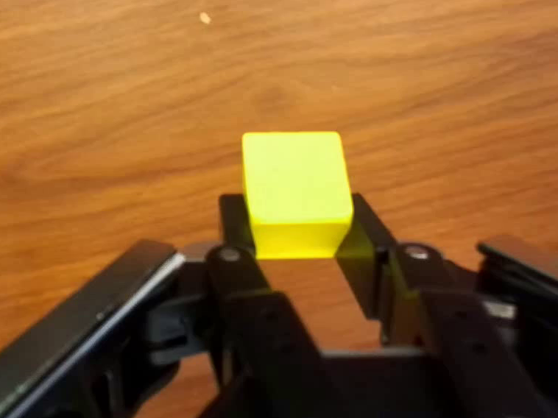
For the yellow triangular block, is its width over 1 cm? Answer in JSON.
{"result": true}
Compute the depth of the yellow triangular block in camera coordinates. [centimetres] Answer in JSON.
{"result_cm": 15.8}
